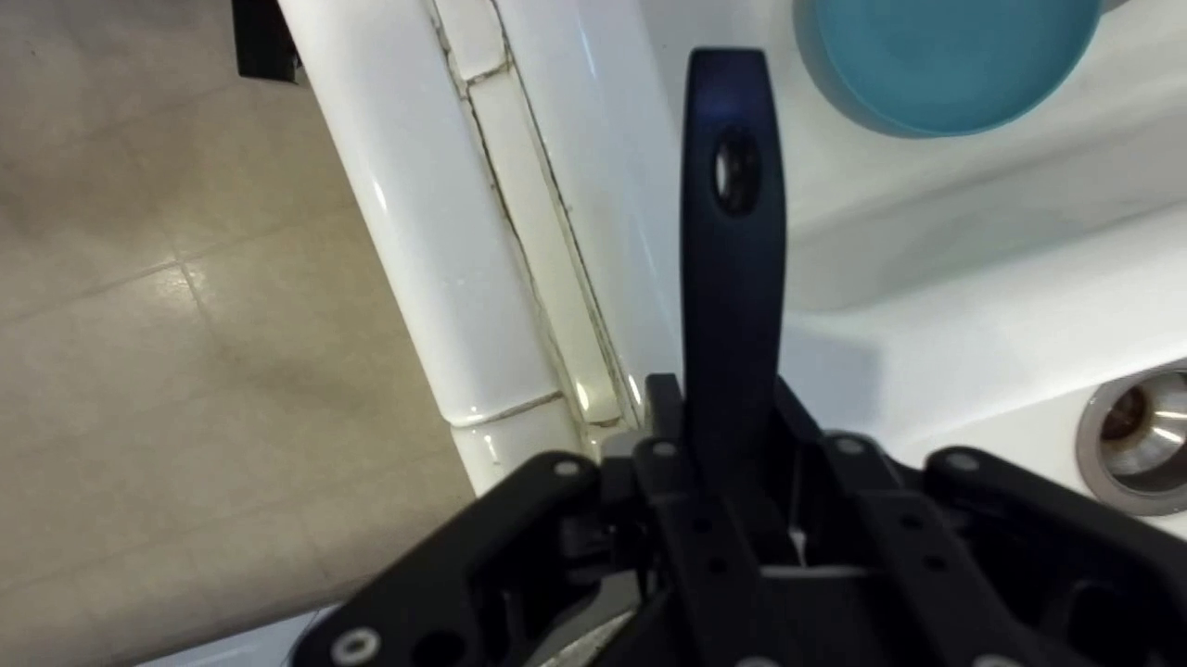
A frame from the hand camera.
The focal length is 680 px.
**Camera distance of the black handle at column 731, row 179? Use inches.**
5 inches

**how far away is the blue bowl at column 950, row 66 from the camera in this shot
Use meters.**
0.36 meters

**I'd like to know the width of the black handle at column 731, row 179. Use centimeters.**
2 centimeters

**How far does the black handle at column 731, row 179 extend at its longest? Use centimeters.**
8 centimeters

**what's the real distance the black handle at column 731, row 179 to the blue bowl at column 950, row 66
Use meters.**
0.30 meters

